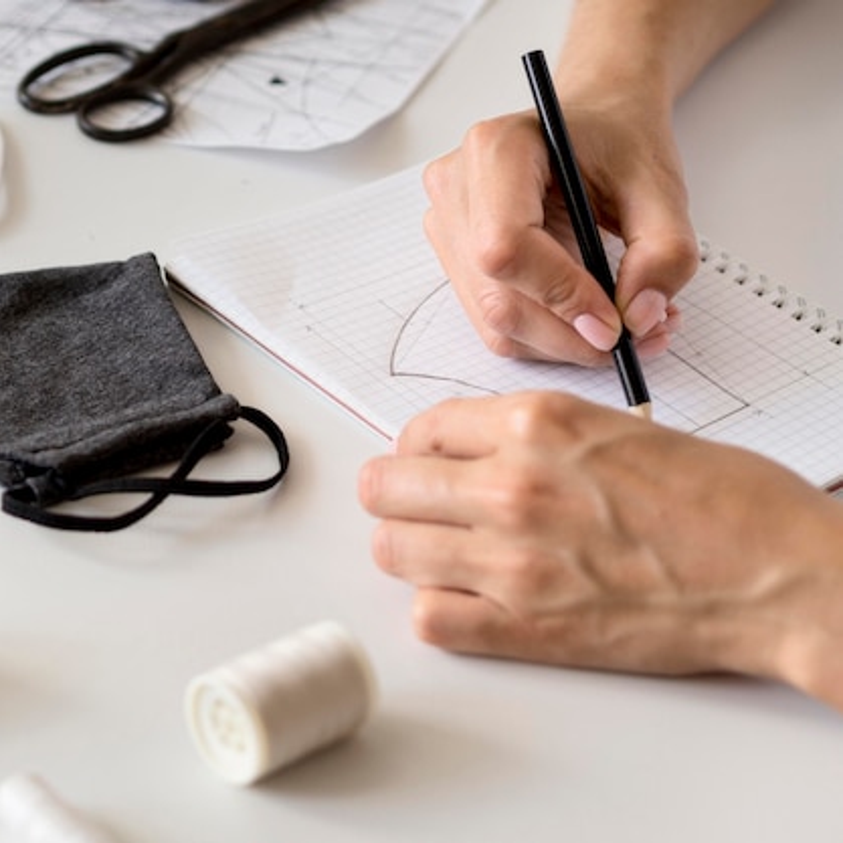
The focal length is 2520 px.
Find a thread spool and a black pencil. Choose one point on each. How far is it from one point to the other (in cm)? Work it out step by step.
Thread spool: pixel (279, 702), depth ≈ 68.3 cm
Black pencil: pixel (583, 221), depth ≈ 84.7 cm
Offset across the image ≈ 17.8 cm
Depth offset = 84.7 - 68.3 = 16.4 cm
Total distance = √(offset across the image² + depth offset²) = √(17.8² + 16.4²) = 24.2 cm
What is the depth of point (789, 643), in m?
0.718
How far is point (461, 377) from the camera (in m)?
0.848
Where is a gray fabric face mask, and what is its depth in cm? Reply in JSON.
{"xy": [31, 389], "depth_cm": 83.3}
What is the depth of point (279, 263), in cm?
90.1
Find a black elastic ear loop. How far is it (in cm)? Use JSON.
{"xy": [156, 484], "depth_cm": 79.0}
